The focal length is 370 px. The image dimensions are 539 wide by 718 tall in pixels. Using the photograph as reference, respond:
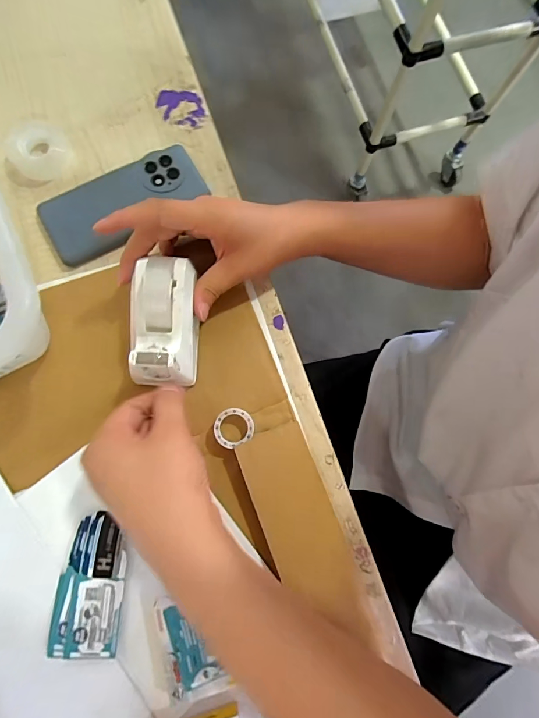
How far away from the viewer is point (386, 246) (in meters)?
0.383

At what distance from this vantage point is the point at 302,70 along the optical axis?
4.179ft

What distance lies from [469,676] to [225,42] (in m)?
1.891

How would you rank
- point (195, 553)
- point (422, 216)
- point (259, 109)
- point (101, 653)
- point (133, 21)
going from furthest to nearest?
point (259, 109) > point (133, 21) > point (422, 216) > point (101, 653) > point (195, 553)

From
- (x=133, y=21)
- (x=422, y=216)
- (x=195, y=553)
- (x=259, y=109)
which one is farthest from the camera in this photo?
(x=259, y=109)

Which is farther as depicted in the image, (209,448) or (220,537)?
(209,448)

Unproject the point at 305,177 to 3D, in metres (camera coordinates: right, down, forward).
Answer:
(0.121, -0.613, 1.235)

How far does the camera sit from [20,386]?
0.336 meters

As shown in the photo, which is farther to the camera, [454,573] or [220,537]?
[454,573]

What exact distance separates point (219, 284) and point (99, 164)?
0.210 m

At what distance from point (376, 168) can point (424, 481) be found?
108.1cm

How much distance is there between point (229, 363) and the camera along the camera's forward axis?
0.355m

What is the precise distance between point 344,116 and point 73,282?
128.3 centimetres

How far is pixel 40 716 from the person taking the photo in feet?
0.955

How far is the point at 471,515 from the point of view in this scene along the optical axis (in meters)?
0.361

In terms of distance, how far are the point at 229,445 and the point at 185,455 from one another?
8.5 cm

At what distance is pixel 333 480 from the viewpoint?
0.343 metres

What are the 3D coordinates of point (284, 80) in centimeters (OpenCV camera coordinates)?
(5.0, -97.3, 126.9)

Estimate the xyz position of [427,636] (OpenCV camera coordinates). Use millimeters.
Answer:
(197, 347, 473)

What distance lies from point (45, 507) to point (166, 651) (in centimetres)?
15.3

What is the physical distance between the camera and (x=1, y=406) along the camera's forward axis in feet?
1.088

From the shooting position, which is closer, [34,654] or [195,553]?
[195,553]

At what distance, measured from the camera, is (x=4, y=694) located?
28.7 cm
